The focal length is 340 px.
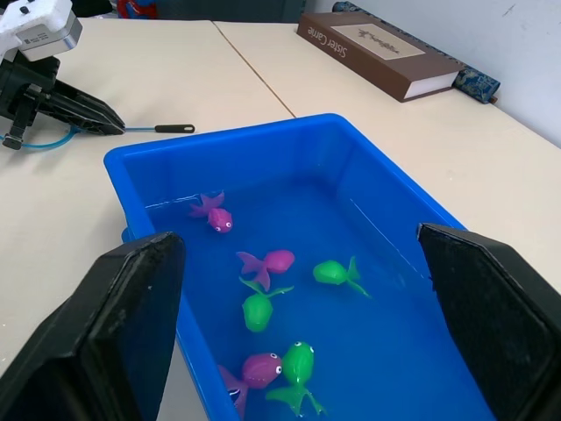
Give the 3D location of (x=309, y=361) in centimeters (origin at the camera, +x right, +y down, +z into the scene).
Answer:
(1.7, 9.0, 19.9)

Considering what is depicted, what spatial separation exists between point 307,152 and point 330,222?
65 millimetres

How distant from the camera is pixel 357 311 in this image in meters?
0.24

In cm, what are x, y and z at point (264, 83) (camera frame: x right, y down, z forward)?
(-2.4, -18.1, 50.1)

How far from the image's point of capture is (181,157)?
0.769ft

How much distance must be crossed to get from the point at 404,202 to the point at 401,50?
462 mm

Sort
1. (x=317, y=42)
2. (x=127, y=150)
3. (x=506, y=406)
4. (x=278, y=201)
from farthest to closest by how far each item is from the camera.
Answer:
(x=317, y=42) > (x=278, y=201) > (x=127, y=150) > (x=506, y=406)

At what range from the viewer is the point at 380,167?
0.27 meters

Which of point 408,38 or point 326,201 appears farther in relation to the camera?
point 408,38

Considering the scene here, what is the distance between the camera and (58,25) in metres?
0.24

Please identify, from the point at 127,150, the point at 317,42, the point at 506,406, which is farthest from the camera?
the point at 317,42

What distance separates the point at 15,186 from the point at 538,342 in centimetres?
34.1

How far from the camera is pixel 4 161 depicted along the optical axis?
11.43 inches

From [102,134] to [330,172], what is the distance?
0.23m

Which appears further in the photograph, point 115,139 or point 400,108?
point 400,108

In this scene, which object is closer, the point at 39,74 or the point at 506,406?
the point at 506,406

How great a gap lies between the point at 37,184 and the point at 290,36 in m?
0.54

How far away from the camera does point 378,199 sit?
28.1cm

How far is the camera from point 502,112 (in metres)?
0.62

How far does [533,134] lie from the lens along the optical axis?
0.58 meters

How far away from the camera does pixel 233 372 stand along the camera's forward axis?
19.5cm

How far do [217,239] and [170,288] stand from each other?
0.580 ft

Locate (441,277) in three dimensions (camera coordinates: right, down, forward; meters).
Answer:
(0.041, 0.018, 0.088)
